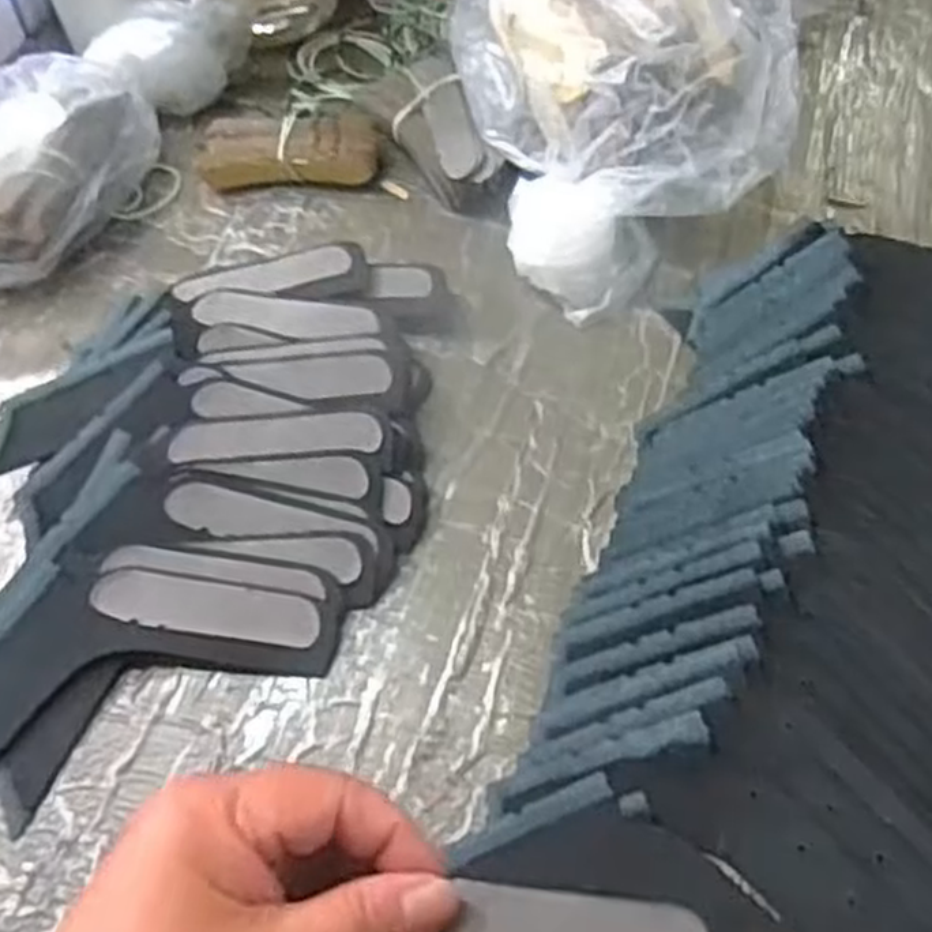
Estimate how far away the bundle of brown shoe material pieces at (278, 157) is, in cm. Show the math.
Endpoints: (197, 155), (381, 149)
Physical span: about 9.5 cm
Span in pixels = sqrt((381 - 197)^2 + (155 - 149)^2) = 184 px
Focal length: about 1050 px
Distance = focal length * physical span / span in pixels = 1050 * 9.5 / 184 = 54.2 cm
